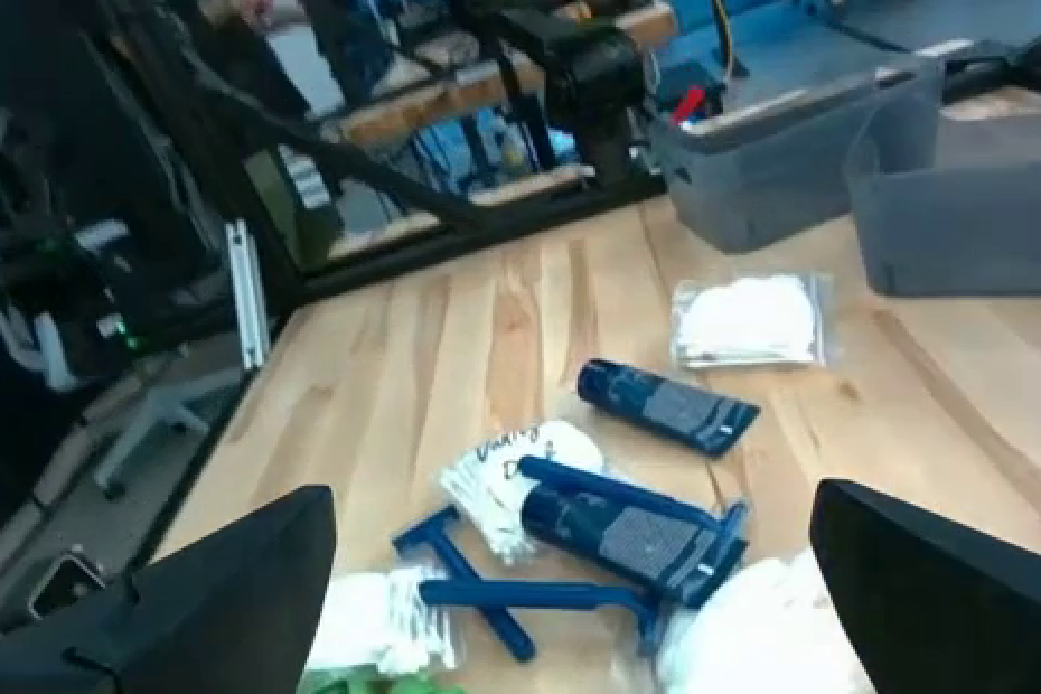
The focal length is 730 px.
The real-world length of the white packet near (746, 323) comes to approximately 94mm.
The white packet near (746, 323) sits 439mm from the camera.
